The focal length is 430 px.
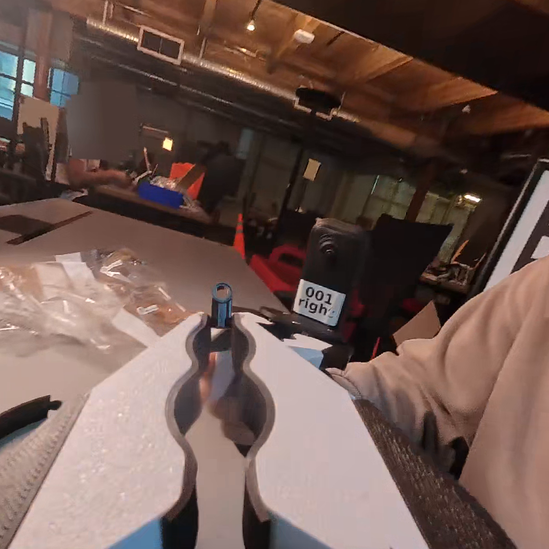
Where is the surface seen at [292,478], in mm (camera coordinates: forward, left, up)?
(72, -3, -37)

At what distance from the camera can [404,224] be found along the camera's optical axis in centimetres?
150.8

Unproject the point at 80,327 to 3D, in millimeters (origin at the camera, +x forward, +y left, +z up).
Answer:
(488, 232, -68)

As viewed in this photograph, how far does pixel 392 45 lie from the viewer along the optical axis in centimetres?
440.8

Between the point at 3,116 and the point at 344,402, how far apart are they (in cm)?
599.5

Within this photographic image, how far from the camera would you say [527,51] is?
14.478ft

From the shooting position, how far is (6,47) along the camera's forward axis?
16.555 ft

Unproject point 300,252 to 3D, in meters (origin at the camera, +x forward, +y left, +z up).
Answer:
(1.691, -0.092, 0.051)

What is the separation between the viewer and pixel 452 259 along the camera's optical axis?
4460 millimetres

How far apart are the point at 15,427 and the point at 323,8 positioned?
14.816 feet

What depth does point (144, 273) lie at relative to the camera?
694 mm

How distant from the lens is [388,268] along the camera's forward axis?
4.707ft

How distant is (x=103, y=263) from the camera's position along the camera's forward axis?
66.7 centimetres

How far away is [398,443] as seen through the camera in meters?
0.083
